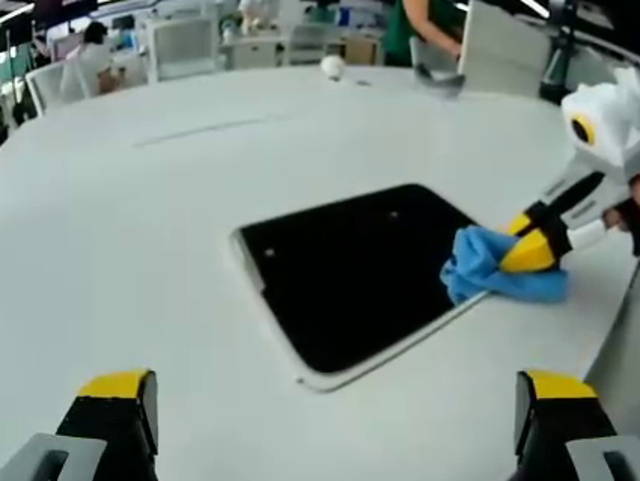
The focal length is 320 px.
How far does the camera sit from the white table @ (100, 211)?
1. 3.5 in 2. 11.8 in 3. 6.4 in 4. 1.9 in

2

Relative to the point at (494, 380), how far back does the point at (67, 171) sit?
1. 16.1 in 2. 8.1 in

2

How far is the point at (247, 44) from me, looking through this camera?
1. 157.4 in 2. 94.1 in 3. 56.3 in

2

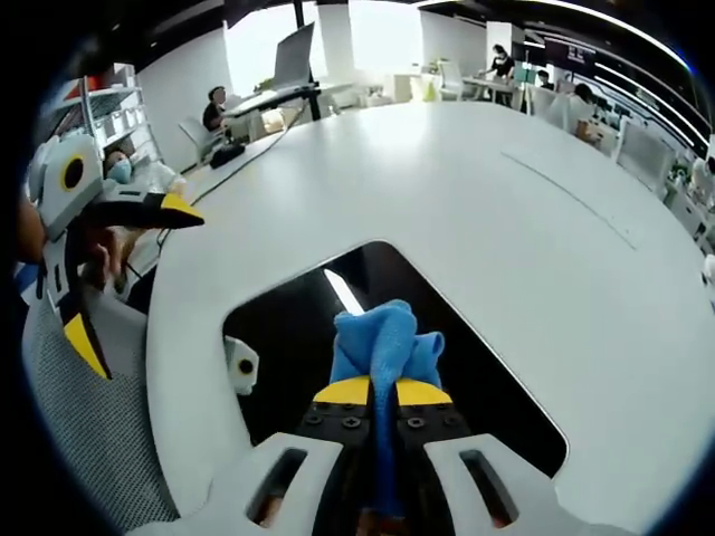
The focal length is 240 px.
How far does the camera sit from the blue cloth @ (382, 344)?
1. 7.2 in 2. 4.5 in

2

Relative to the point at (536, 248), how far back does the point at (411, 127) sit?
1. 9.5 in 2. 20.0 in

1

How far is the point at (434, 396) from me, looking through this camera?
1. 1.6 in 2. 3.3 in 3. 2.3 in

2

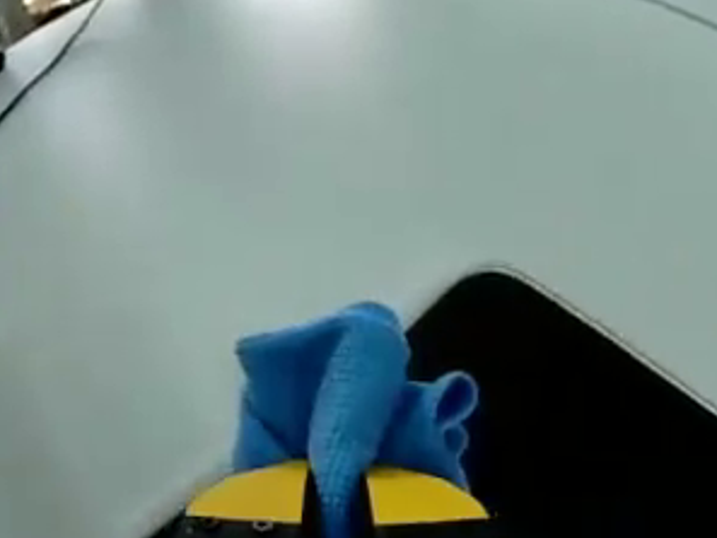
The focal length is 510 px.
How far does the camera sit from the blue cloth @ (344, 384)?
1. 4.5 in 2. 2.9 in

1

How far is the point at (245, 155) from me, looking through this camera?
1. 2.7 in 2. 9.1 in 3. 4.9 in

2

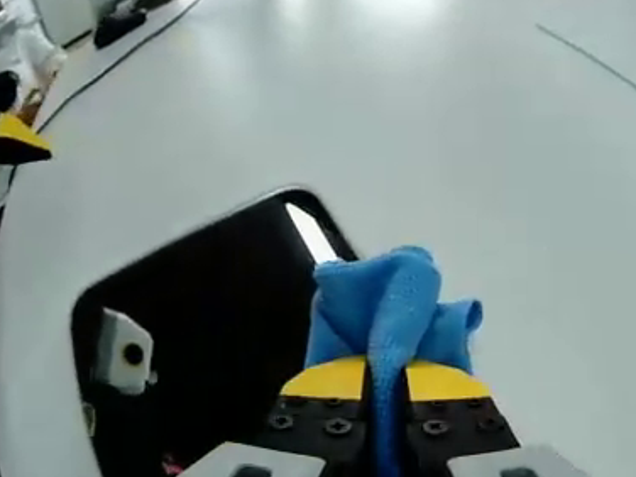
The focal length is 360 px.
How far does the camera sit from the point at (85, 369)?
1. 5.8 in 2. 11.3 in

1

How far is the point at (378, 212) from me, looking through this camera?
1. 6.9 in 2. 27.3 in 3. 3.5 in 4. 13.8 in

1

